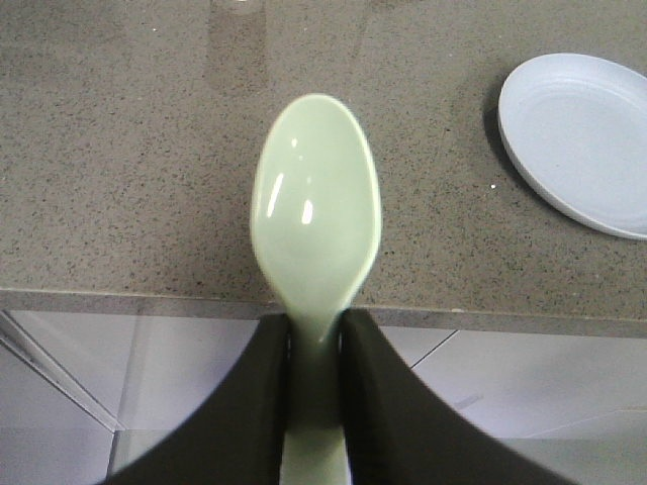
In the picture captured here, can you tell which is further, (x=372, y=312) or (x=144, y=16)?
(x=144, y=16)

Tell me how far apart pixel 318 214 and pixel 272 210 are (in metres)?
0.012

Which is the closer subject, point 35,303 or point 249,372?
point 249,372

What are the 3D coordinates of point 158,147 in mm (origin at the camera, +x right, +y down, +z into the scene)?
(-130, -65, 438)

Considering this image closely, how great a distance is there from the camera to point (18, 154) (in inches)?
16.29

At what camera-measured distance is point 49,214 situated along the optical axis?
0.390m

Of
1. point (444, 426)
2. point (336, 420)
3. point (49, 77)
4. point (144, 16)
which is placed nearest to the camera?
point (444, 426)

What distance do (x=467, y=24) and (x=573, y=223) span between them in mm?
275

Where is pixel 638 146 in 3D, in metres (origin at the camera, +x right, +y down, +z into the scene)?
(0.338, -0.076, 0.511)

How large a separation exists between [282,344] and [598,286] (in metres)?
0.414

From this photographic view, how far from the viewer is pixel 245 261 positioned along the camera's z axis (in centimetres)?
39.2

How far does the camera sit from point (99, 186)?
0.408 meters

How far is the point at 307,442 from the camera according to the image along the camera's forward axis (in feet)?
0.357

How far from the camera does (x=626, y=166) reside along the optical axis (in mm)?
493

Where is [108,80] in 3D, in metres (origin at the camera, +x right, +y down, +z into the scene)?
(-0.185, -0.131, 0.470)

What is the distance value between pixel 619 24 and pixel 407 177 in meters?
0.412

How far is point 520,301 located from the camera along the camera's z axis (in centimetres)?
40.7

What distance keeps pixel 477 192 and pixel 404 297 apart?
135 mm

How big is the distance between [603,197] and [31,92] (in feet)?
1.739

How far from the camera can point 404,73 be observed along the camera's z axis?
0.532 m

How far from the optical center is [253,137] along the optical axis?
0.458 m

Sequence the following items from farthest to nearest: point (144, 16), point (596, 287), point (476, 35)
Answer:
point (476, 35) → point (144, 16) → point (596, 287)

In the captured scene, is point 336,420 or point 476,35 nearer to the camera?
point 336,420
